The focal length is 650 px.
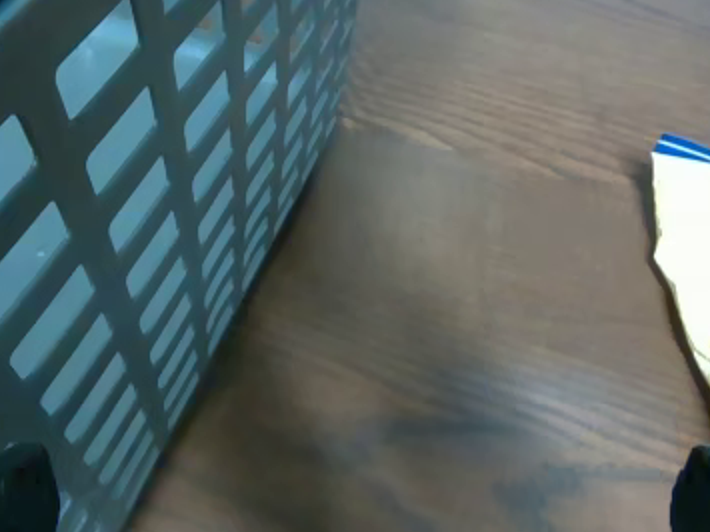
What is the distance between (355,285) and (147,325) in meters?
0.179

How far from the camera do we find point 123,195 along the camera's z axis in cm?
15.7

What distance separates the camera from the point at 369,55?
19.30 inches

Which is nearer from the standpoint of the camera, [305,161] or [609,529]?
[609,529]

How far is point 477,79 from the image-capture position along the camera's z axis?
1.574 feet

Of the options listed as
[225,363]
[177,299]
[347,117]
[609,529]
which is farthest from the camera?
[347,117]

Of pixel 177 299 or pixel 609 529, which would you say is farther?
pixel 609 529

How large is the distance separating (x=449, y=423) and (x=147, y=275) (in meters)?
0.192

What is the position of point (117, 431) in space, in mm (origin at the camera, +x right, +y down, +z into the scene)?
(-79, 55, 217)

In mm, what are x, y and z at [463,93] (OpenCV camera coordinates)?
(79, -126, 471)

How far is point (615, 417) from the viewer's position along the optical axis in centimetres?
33.9

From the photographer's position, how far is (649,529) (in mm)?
309

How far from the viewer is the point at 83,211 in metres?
0.141

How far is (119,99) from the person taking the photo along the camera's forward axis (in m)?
0.139

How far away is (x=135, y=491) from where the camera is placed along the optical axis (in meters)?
0.275

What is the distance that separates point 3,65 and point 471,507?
277 mm

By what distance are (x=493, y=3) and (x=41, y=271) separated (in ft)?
1.614

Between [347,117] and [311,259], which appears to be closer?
[311,259]

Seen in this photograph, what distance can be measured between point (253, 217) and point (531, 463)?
182 mm

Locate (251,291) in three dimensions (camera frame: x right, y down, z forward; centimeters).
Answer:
(-5.9, 1.4, 37.0)

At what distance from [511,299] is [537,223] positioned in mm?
61

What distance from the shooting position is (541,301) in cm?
37.6

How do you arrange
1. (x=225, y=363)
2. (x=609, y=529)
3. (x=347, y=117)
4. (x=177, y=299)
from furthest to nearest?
(x=347, y=117)
(x=225, y=363)
(x=609, y=529)
(x=177, y=299)
